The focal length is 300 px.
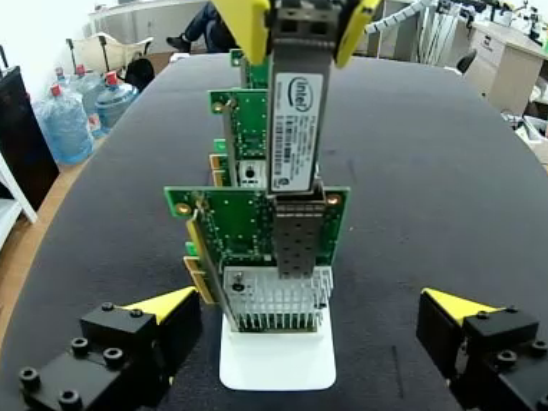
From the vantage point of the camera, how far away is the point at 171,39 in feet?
6.937

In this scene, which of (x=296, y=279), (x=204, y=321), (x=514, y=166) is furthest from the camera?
(x=514, y=166)

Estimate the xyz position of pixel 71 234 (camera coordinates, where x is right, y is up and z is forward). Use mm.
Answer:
(-220, -35, 272)

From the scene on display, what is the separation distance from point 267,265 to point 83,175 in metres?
0.328

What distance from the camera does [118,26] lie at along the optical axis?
2392mm

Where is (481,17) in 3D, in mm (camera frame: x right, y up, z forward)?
(1423, 1308, 1432)

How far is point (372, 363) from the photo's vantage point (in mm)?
190

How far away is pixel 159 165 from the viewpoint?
0.348 meters

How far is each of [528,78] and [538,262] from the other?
2.014m

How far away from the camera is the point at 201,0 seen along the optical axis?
1.888m

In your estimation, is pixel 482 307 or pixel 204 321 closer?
pixel 482 307

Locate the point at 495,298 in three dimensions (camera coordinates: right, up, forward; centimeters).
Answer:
(19.7, -9.0, 21.1)

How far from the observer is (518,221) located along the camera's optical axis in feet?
0.891

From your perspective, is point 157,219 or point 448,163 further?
point 448,163

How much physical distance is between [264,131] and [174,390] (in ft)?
0.618

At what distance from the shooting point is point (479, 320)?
0.064m

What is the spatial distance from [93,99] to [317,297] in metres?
1.935

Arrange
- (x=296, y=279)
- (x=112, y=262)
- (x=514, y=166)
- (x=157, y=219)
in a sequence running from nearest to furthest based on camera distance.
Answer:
(x=296, y=279)
(x=112, y=262)
(x=157, y=219)
(x=514, y=166)

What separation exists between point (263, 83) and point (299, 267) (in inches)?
6.44

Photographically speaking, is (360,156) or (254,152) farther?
(360,156)

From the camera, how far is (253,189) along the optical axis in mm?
106

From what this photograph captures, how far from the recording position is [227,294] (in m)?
0.150

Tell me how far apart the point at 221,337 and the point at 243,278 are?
3.70 inches
